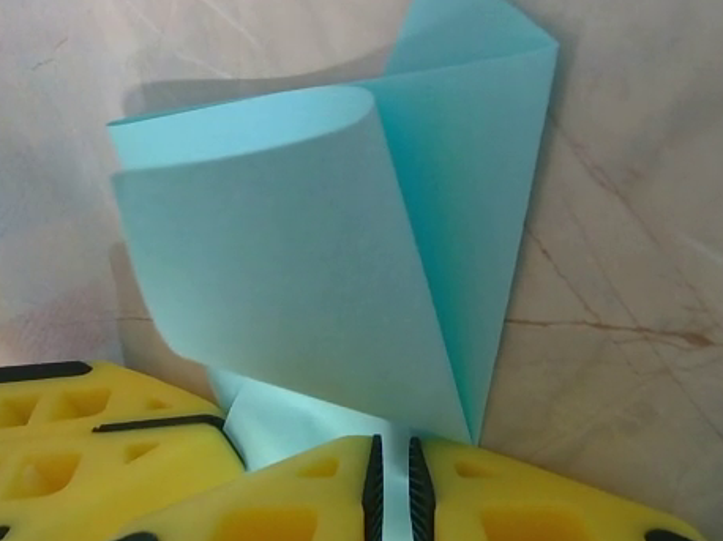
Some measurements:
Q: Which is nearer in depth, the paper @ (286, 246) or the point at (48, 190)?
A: paper @ (286, 246)
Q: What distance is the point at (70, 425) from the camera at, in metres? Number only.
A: 0.118
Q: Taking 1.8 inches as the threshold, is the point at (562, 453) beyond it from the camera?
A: yes
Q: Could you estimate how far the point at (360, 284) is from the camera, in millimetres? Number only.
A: 82
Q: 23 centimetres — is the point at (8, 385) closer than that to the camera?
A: yes
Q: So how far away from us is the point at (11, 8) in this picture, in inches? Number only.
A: 4.4
